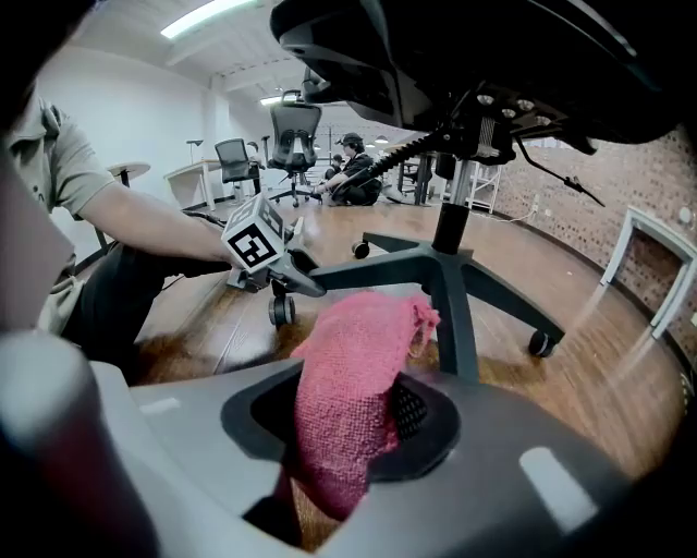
<question>How far off is pixel column 302, row 143 from whoever took this picture (metres)? Just the number.</question>
<answer>1.40</answer>
<question>Need depth of pixel column 403, row 219 from the camera. (in metres) Just the number.</question>
<answer>1.24</answer>
<question>Measure the straight-line distance from pixel column 239, row 153 to pixel column 195, row 289. (in metres) Just the number.</question>
<answer>2.50</answer>
<question>Does the gap between the lens and pixel column 358, row 165 exceed 3.1 metres?</question>
<answer>nope</answer>
